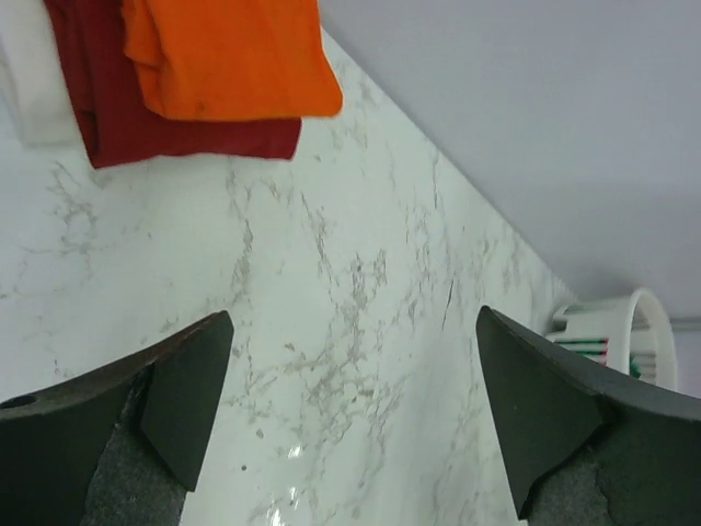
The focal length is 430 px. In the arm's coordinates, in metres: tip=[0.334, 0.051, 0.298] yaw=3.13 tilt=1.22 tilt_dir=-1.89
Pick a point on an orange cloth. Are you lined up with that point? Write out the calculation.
Orange cloth: at (213, 59)
Spot straight below the gripper: (139, 346)
Offset right in the image ≈ -0.007 m (measured parallel to the ground, though from here the point appears right of the landing spot)
Offset up in the image ≈ 0.192 m
Image right, in the arm's axes = (cos(yaw), sin(yaw)) = (cos(3.13), sin(3.13)) = (-1.000, 0.012)
Image up, in the arm's axes = (-sin(yaw), cos(yaw)) = (-0.012, -1.000)
Move = offset right × image right + offset up × image up = -0.007 × (-1.000, 0.012) + 0.192 × (-0.012, -1.000) = (0.005, -0.192) m
New position = tip + move = (0.334, 0.051) + (0.005, -0.192) = (0.339, -0.141) m
Distance to move = √(0.005² + (-0.192)²) = 0.192 m
Lined up (within 0.02 m)? 0.192 ≥ 0.02, so no
